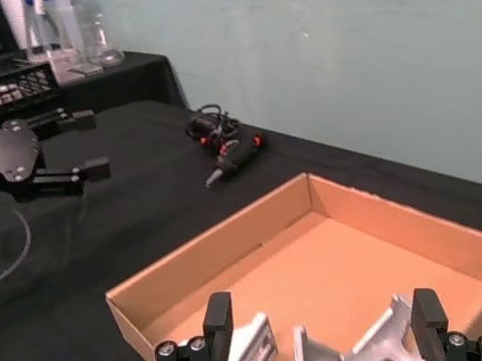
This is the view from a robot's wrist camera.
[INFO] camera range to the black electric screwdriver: 54.0cm
